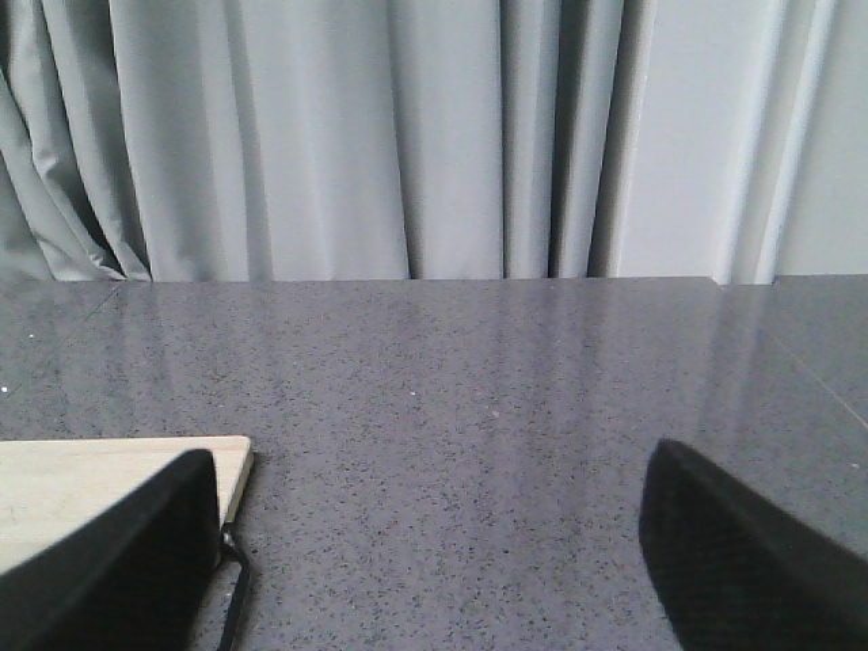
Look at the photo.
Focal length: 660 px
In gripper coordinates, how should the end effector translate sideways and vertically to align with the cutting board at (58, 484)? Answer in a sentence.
It's 23.6 cm left and 18.0 cm down in the gripper's frame.

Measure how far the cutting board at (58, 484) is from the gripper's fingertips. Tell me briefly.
Close to 39.6 cm.

